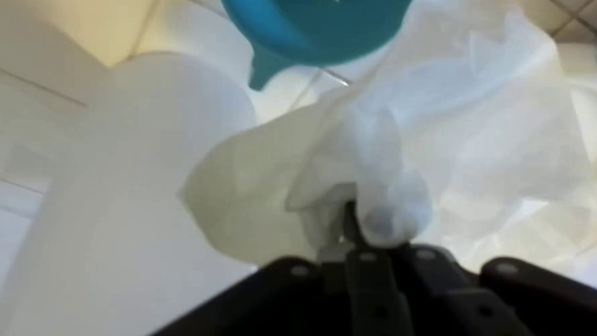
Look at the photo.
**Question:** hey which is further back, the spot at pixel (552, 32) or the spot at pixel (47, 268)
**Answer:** spot at pixel (552, 32)

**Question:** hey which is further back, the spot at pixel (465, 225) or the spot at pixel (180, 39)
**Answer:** spot at pixel (180, 39)

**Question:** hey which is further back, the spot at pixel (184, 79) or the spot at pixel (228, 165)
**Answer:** spot at pixel (184, 79)

